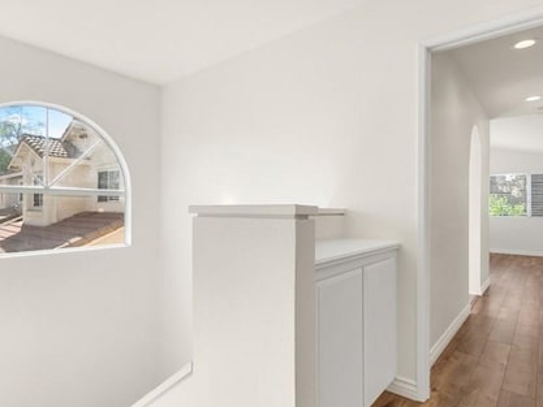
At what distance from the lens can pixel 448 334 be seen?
2.85 metres

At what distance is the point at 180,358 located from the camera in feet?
12.2

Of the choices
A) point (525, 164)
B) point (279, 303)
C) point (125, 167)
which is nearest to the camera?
point (279, 303)

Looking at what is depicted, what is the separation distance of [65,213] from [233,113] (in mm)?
1939

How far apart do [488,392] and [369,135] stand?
1.66m

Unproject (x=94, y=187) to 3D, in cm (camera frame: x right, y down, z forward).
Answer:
(-187, -16, 356)

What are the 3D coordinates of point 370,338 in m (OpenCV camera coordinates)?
(0.48, 0.66, 1.72)

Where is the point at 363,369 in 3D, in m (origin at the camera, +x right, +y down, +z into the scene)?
(0.43, 0.78, 1.65)

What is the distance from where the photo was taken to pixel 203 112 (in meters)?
3.49

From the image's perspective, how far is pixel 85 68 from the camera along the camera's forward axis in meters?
3.29

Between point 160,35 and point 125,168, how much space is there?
4.86 feet

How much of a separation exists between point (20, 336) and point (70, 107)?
209 centimetres

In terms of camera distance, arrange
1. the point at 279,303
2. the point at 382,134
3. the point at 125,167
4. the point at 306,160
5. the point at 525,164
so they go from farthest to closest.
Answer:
the point at 525,164 → the point at 125,167 → the point at 306,160 → the point at 382,134 → the point at 279,303

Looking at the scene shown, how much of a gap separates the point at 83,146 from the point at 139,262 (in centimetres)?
135

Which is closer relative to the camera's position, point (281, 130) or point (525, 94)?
point (281, 130)

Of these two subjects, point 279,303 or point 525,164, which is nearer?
point 279,303

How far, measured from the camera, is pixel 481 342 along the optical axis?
2.80 meters

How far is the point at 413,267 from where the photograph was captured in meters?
2.10

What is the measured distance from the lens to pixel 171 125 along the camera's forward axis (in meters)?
3.82

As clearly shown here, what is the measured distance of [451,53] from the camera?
2.97 meters

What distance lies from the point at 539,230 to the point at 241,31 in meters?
7.95

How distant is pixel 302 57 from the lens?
8.89 feet
